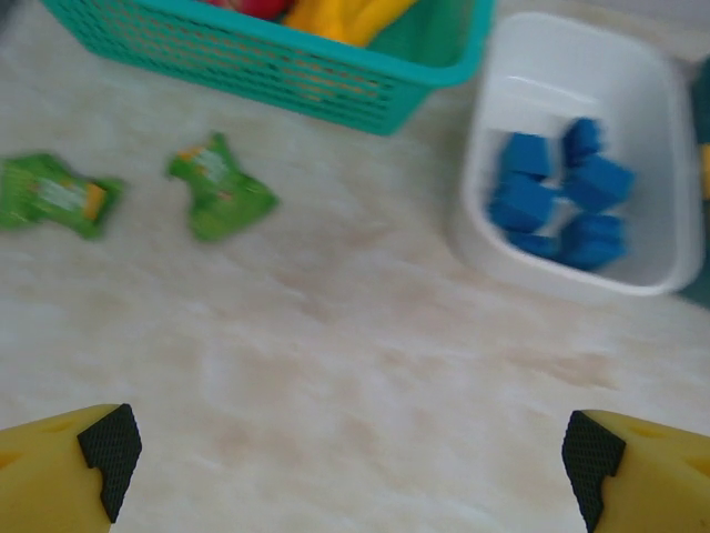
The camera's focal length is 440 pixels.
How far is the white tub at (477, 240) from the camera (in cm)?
32.7
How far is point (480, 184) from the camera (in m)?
0.37
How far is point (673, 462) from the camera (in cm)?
6.7
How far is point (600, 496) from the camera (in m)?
0.08
